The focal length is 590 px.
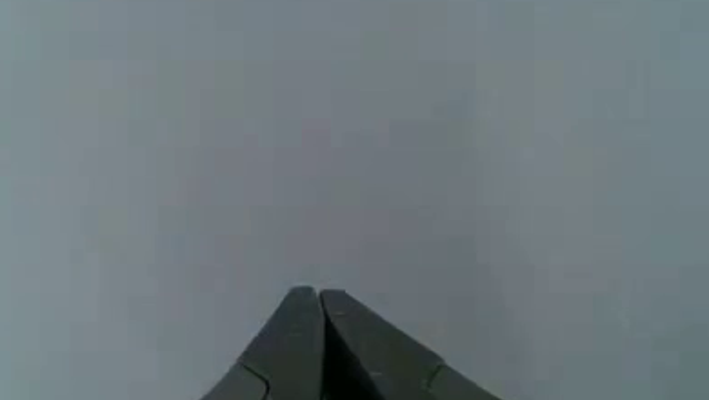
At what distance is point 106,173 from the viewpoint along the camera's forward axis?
0.463 feet

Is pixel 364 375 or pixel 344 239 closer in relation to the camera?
pixel 364 375

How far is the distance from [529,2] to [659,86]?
3.1cm

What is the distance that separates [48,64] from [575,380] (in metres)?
0.146

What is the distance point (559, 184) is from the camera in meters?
0.129

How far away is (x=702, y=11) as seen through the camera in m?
0.131

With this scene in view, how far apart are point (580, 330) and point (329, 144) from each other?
6.5cm

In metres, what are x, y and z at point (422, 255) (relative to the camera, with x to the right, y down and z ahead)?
(0.014, 0.012, 0.130)

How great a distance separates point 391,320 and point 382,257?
0.014 metres

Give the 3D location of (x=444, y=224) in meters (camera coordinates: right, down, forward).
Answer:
(0.019, 0.005, 0.131)

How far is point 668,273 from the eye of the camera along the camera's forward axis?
0.409ft

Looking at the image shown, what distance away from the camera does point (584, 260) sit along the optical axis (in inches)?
4.99

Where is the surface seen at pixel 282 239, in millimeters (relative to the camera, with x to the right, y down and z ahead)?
(-17, 9, 134)

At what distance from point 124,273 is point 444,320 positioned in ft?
0.247

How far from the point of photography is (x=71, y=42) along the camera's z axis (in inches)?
5.79

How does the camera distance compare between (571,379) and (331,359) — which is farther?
(571,379)

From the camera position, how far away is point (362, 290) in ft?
0.429

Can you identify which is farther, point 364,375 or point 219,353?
point 219,353

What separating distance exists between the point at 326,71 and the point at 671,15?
7.2cm

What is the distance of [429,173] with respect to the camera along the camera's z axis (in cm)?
13.2

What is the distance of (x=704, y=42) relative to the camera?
13.0 cm
